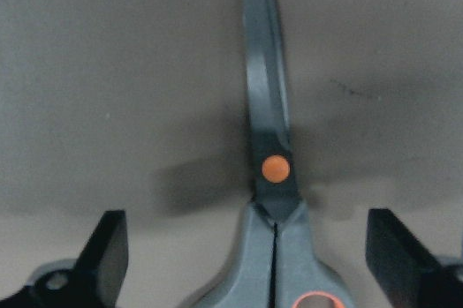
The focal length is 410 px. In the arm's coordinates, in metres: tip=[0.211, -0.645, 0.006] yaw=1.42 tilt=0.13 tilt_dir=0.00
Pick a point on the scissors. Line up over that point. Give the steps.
Scissors: at (276, 272)
Spot straight below the gripper: (247, 215)
Offset right in the image ≈ 0.011 m
Offset up in the image ≈ -0.026 m
Image right, in the arm's axes = (cos(yaw), sin(yaw)) = (cos(1.42), sin(1.42)) = (0.150, 0.989)
Image up, in the arm's axes = (-sin(yaw), cos(yaw)) = (-0.989, 0.150)
Move = offset right · image right + offset up · image up = 0.011 · (0.150, 0.989) + (-0.026) · (-0.989, 0.150) = (0.027, 0.007) m
Goal = tip + move = (0.211, -0.645) + (0.027, 0.007) = (0.238, -0.638) m
Length of the move = √(0.027² + 0.007²) = 0.028 m
Lined up already (within 0.02 m)? 0.028 ≥ 0.02, so no
